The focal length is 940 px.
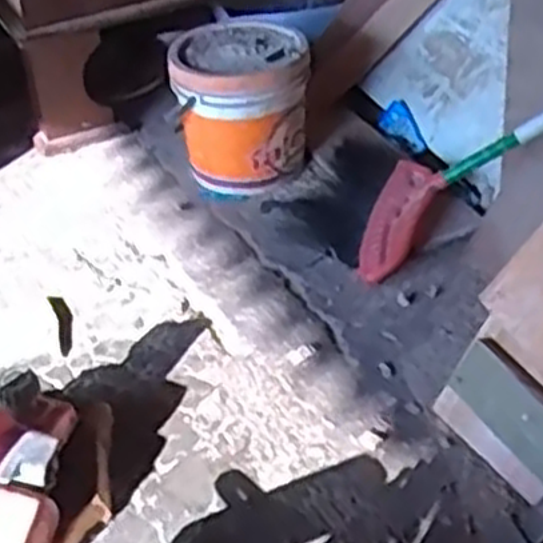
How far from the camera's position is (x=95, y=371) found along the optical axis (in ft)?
3.661

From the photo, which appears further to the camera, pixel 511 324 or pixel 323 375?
pixel 323 375

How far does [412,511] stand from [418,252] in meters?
0.386

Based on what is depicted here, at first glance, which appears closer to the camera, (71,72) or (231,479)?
(231,479)

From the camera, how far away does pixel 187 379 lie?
1094mm

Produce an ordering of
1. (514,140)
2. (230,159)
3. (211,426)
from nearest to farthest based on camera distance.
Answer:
(211,426)
(514,140)
(230,159)

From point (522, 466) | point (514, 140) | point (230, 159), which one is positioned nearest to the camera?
point (522, 466)

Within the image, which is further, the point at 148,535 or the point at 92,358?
the point at 92,358

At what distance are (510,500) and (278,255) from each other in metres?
0.464

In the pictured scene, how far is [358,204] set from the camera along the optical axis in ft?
4.282

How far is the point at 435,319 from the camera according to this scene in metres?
1.150

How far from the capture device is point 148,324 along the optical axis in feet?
3.886

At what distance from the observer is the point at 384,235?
1235 millimetres

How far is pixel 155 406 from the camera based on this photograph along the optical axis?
106.0cm

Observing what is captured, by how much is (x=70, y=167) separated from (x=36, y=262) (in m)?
0.257

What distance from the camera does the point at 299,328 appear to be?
1.144m

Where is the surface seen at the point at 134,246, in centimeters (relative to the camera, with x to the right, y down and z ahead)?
(-18.9, -3.5, 129.7)

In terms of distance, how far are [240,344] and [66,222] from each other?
37.0cm

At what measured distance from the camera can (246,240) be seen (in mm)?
1290

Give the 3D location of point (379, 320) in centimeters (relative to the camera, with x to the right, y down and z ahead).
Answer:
(13.0, 5.8, 115.4)

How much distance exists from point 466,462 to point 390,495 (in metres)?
0.086

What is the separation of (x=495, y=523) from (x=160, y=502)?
32.1 centimetres

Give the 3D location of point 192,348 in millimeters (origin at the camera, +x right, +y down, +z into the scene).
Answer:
(-94, 91, 1135)
